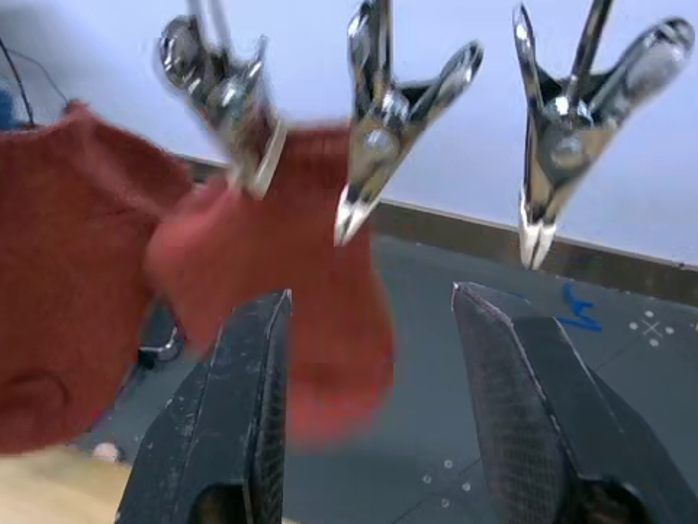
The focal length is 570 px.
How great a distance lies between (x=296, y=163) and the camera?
0.19 metres

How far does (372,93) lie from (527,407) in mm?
93

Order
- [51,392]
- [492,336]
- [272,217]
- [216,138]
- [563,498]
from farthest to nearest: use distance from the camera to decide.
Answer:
1. [51,392]
2. [272,217]
3. [216,138]
4. [492,336]
5. [563,498]

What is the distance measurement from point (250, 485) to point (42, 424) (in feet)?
0.81

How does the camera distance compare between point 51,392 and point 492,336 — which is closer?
point 492,336

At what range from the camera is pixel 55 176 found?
211 mm

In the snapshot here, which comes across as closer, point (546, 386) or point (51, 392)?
point (546, 386)

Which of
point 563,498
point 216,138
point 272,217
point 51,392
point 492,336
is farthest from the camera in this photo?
point 51,392

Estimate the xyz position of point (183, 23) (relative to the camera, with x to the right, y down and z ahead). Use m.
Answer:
(-0.038, -0.055, 0.127)

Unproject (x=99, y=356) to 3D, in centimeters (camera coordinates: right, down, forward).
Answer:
(-11.8, 4.4, 26.4)

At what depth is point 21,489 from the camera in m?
0.30

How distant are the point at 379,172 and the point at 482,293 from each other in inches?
2.90

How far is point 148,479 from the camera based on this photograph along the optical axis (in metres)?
0.06

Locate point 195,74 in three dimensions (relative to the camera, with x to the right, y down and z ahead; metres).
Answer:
(-0.037, -0.045, 0.134)

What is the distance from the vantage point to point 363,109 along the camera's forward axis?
14.5cm

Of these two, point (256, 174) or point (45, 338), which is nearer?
point (256, 174)

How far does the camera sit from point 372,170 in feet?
0.53

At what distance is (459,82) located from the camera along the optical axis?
14.9cm

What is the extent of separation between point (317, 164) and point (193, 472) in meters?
0.15

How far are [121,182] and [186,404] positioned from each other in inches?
7.07

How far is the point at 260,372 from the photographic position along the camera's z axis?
0.07m

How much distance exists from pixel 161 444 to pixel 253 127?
111mm

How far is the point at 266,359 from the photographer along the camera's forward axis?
74 millimetres
